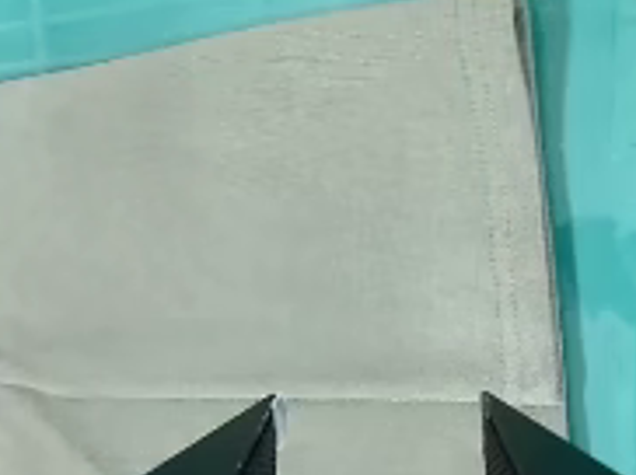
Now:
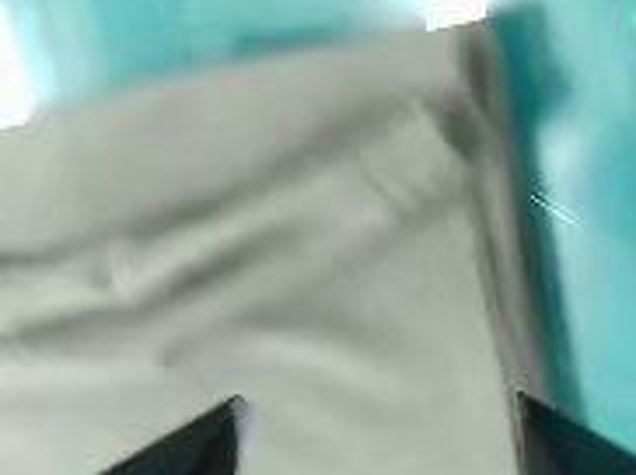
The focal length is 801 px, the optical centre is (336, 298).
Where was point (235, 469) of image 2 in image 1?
on the gripper
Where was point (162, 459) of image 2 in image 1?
on the gripper
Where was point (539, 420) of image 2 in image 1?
on the gripper
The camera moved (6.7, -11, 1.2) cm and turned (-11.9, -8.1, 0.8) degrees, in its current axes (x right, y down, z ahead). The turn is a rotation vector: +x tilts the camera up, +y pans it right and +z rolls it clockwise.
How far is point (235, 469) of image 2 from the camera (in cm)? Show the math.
Same point in image 1: it moves with the camera, so can't triangulate
Depth by eye: about 14.0 cm
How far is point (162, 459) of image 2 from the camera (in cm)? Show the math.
Same point in image 1: it moves with the camera, so can't triangulate
Depth by eye: about 13.2 cm
